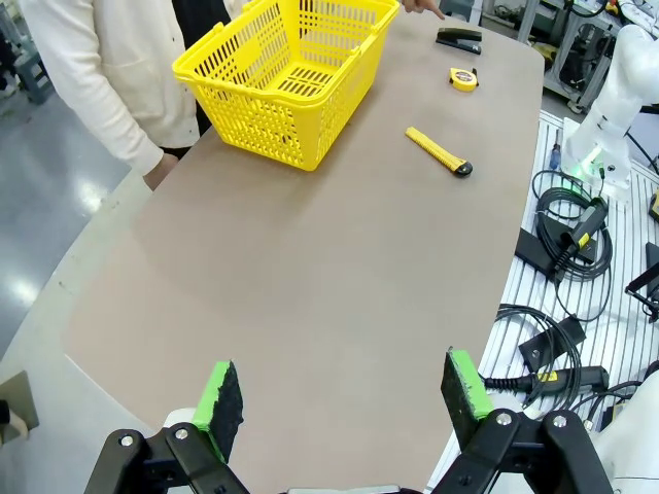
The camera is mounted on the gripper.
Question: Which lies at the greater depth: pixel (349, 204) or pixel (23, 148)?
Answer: Farther: pixel (23, 148)

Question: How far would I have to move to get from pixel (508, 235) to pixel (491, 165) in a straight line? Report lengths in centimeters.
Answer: It's about 14.7 centimeters.

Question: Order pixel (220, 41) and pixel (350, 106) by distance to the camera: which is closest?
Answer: Looks like pixel (220, 41).

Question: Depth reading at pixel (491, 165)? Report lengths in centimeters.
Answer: I'd say 62.4 centimeters.

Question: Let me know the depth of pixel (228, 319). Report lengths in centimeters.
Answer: I'd say 50.4 centimeters.

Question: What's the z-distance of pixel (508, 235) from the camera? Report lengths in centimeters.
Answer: Maybe 55.8 centimeters.

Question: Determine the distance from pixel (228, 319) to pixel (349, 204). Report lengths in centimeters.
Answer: Estimated: 25.7 centimeters.

